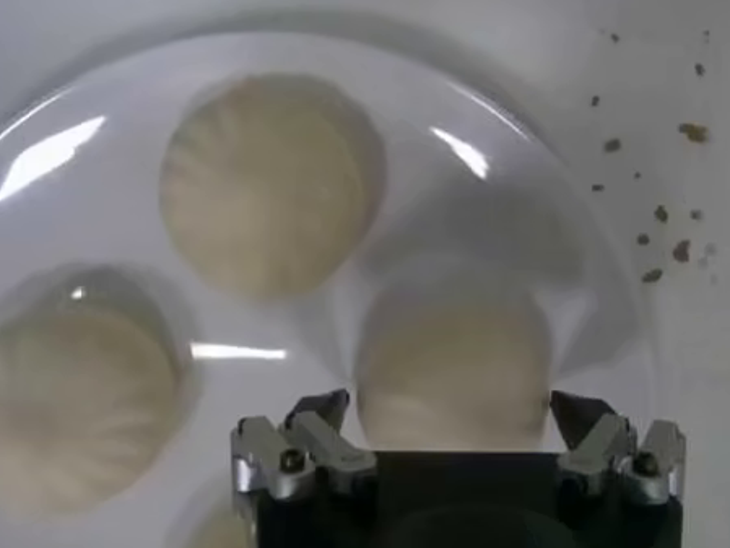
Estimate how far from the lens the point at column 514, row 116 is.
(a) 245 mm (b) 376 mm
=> a
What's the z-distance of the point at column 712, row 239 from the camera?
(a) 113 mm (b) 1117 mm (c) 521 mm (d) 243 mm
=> d
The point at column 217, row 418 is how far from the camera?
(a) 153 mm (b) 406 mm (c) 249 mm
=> c
